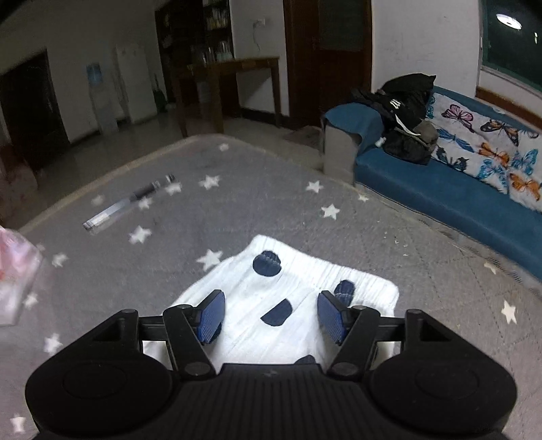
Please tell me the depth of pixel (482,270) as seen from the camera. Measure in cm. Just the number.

18.1

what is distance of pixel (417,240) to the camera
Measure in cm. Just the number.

22.0

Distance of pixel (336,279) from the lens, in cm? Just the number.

17.4

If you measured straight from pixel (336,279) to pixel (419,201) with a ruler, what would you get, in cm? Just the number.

89.7

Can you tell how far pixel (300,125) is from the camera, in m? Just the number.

2.426

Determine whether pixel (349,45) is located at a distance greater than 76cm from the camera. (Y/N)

Y

